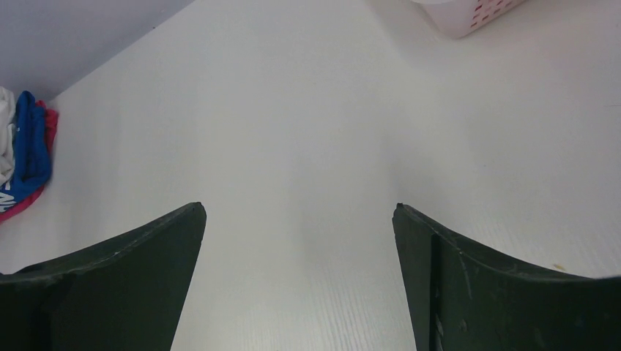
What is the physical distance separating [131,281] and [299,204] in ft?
0.813

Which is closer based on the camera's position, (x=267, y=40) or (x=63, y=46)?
(x=267, y=40)

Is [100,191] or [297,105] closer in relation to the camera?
[297,105]

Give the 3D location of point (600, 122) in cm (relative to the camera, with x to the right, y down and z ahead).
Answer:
(22.6, -4.0, 24.0)

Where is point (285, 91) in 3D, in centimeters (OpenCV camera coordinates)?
(-2.6, -10.1, 38.7)

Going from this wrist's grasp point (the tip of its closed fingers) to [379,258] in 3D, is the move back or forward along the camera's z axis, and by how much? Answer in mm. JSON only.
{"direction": "forward", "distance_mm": 134}

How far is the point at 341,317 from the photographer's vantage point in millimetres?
283

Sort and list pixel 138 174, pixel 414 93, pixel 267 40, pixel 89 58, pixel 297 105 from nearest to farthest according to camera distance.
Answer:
pixel 414 93
pixel 297 105
pixel 267 40
pixel 138 174
pixel 89 58

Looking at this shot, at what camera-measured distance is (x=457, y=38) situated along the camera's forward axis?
1.001 feet

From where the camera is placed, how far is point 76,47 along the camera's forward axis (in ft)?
1.894

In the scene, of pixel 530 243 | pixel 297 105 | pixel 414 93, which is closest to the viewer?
pixel 530 243

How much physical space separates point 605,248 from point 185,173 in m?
0.430

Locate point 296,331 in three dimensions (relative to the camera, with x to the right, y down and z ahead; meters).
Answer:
(-0.010, 0.150, 0.297)

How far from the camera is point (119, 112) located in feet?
1.778

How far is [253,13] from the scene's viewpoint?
45.9cm

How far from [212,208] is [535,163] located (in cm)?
33.5

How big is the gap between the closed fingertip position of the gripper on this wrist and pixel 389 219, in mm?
164

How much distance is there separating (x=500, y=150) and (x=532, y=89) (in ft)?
0.197

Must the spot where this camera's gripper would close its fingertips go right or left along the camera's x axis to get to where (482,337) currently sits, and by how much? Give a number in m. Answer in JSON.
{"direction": "right", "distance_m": 0.046}

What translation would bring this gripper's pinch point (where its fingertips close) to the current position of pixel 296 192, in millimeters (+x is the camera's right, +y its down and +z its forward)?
(-6, 3, 191)

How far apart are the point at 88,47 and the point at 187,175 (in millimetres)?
382

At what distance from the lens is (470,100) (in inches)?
11.31

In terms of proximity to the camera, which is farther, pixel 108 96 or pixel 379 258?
pixel 108 96

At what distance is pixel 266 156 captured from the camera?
0.372 metres

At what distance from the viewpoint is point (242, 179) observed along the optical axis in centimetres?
37.8

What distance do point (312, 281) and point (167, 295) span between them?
0.685 ft

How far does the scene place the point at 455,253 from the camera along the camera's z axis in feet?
0.279
